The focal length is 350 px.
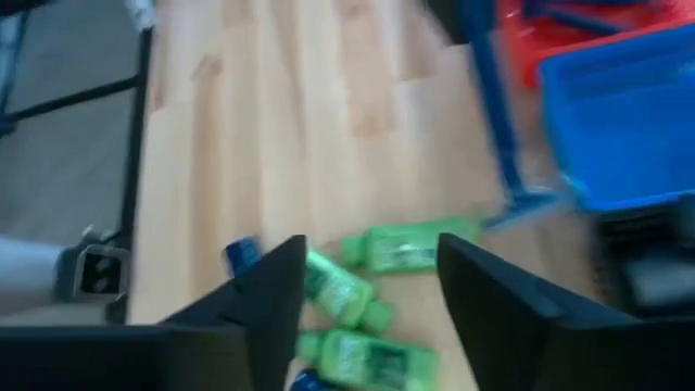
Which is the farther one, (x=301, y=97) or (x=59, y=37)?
(x=59, y=37)

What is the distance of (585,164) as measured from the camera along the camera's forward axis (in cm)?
26.7

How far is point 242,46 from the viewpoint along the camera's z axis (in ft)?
1.299

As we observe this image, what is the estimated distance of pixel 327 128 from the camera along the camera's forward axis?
336 millimetres

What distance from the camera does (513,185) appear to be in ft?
0.446

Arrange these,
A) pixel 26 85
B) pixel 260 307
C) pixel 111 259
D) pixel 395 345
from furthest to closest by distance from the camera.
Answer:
pixel 26 85
pixel 111 259
pixel 395 345
pixel 260 307

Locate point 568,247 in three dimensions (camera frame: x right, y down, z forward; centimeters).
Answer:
(16.2, 3.8, 25.5)

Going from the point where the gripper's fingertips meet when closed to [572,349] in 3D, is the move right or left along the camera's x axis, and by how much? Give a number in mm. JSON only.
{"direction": "right", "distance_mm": 24}

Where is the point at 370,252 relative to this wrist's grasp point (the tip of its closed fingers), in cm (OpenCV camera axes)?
(0.8, 2.4, 15.5)

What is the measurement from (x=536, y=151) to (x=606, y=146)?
0.048 m

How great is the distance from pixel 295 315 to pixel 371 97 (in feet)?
0.902

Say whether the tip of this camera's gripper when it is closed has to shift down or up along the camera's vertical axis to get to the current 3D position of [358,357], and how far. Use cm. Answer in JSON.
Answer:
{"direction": "down", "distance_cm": 9.4}

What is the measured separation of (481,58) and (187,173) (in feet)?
1.029

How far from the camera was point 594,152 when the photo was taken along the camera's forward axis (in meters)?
0.268

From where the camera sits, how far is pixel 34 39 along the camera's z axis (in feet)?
6.493

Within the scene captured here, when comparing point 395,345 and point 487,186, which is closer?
point 395,345

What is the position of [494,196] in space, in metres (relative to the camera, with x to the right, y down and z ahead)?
(0.117, 0.001, 0.279)

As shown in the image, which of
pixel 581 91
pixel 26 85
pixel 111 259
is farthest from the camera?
pixel 26 85

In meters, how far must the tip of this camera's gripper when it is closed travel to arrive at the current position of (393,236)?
0.156

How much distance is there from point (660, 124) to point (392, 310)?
0.801 ft

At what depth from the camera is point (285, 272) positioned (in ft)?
0.264

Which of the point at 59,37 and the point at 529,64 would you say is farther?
the point at 59,37

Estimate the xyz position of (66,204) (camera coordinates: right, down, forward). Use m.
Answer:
(-1.209, 0.043, 1.518)

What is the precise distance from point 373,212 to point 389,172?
38mm

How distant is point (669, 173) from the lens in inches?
9.90

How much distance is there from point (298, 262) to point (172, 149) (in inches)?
13.35

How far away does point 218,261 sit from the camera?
32.1 centimetres
